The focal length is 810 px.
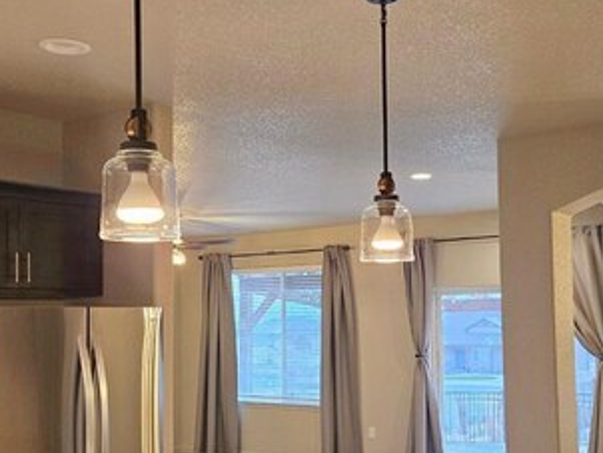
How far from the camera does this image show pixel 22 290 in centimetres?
354

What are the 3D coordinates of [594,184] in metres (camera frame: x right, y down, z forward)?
(1.50, -0.21, 4.13)

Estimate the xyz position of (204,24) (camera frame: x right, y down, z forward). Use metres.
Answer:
(-0.32, -0.66, 2.74)

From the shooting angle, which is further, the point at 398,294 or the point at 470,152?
the point at 398,294

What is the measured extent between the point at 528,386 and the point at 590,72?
181 centimetres

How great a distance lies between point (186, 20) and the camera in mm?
2704

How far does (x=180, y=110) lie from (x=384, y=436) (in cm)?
540

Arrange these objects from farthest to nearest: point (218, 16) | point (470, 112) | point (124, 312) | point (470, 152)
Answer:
1. point (470, 152)
2. point (470, 112)
3. point (124, 312)
4. point (218, 16)

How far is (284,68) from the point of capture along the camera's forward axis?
324cm

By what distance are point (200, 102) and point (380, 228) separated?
155 centimetres

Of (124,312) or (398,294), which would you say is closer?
(124,312)

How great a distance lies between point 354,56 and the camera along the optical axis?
3.09 m

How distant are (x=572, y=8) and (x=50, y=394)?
89.1 inches

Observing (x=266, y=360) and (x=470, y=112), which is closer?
(x=470, y=112)

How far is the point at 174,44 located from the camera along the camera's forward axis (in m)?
2.94

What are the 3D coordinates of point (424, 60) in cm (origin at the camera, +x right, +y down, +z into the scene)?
(47, -63, 312)

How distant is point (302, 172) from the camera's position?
5493mm

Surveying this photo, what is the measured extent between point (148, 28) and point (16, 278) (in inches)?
53.0

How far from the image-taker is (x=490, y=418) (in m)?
7.98

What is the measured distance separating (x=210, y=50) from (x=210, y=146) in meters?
1.64

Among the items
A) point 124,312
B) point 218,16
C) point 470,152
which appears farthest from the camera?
point 470,152

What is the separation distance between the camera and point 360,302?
8.57 m

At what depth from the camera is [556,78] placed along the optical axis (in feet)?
11.0
